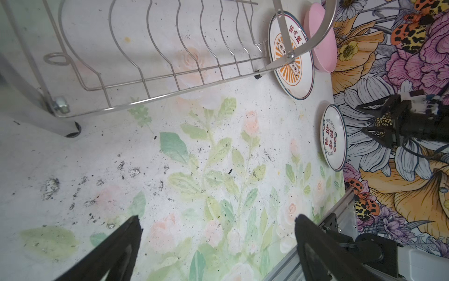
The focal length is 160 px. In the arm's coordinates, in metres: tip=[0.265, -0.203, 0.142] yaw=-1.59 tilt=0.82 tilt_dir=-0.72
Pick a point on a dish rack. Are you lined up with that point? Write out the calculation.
Dish rack: at (183, 63)
Where the gripper would land if lowered vertically: (158, 190)
Gap right in the picture ~ 0.027 m
Gap up in the picture ~ 0.166 m
Picture right, in the arm's axes = (cos(yaw), sin(yaw)) = (cos(-1.59), sin(-1.59)) = (-0.019, -1.000)
Picture up, in the arm's axes = (-sin(yaw), cos(yaw)) = (1.000, -0.019)
Move = gap right * picture right + gap up * picture up = 0.027 * (-0.019, -1.000) + 0.166 * (1.000, -0.019) = (0.165, -0.030) m
Goal = tip + move = (0.265, -0.203) + (0.165, -0.030) = (0.430, -0.233) m
Distance to move = sqrt(0.165**2 + (-0.030)**2) = 0.168 m
Lined up (within 0.02 m)? 0.168 >= 0.02, so no
